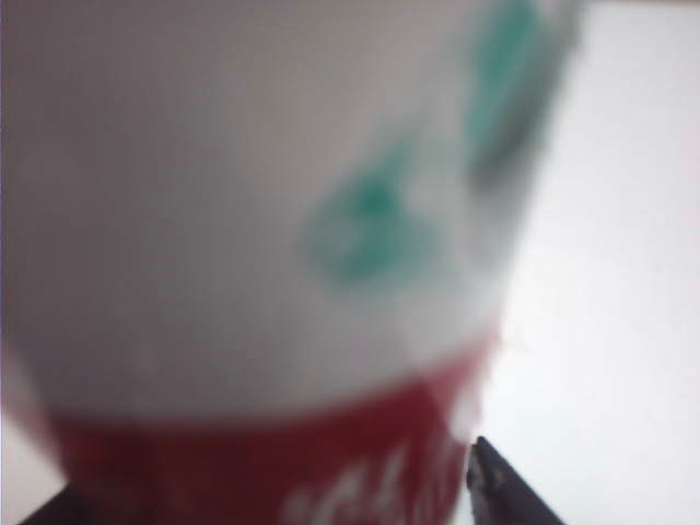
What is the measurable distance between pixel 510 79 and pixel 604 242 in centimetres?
16.6

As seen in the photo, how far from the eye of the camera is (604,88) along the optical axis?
12.05 inches

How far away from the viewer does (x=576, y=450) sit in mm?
125

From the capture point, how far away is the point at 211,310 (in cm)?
17.3

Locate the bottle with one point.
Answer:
(273, 218)

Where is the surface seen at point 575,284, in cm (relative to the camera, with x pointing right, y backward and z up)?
(7.6, -17.2, -0.8)

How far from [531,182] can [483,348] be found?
103 millimetres

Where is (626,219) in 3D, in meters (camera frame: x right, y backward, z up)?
(0.108, -0.201, 0.017)

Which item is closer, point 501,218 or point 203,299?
point 203,299

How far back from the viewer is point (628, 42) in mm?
374

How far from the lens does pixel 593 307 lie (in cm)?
16.3

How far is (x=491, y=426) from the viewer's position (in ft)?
0.43

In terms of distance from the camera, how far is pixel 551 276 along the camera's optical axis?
0.17 m

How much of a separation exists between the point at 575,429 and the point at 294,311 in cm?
9.3

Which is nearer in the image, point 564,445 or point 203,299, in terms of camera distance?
point 564,445

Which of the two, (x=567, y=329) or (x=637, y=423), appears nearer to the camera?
(x=637, y=423)

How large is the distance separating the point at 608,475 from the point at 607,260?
3.38 inches

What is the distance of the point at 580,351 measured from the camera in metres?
0.15
